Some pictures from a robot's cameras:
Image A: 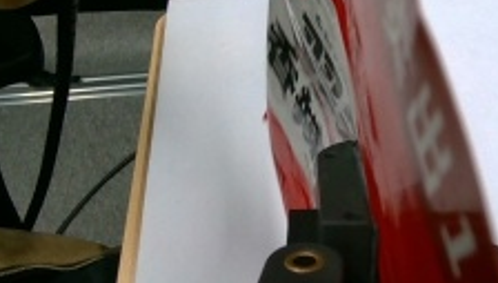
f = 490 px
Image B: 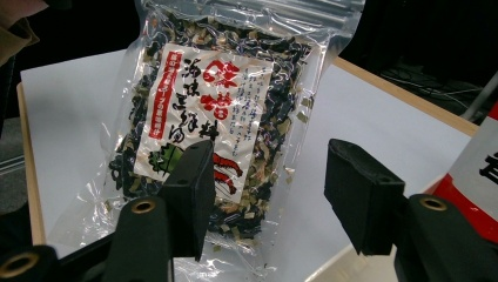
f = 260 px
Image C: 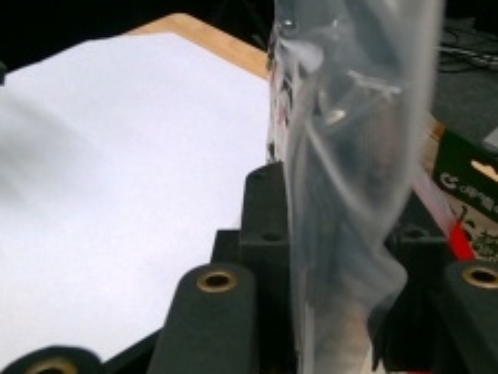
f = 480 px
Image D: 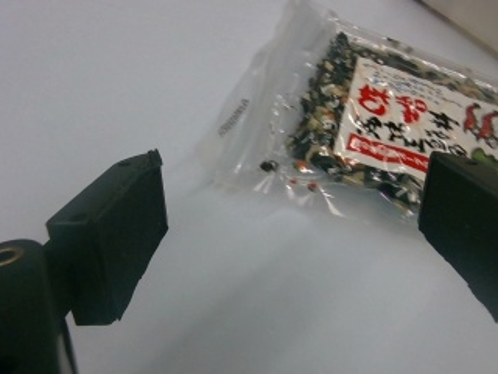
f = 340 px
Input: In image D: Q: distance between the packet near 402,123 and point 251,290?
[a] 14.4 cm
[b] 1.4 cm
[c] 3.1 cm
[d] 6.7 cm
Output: a
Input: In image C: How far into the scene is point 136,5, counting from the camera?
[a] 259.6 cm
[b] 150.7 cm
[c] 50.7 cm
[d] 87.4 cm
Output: b
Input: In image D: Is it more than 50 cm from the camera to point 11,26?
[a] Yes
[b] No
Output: b
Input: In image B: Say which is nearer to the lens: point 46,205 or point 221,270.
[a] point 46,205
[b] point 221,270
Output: b
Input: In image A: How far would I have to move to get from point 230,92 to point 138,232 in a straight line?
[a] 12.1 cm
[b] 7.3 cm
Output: a
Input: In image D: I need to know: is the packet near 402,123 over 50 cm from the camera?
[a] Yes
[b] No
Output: b
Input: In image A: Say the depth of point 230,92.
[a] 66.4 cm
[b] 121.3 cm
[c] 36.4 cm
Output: c
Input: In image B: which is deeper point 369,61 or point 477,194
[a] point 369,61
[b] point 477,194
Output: a
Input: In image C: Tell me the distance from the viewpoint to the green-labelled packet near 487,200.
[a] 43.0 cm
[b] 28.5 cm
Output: b
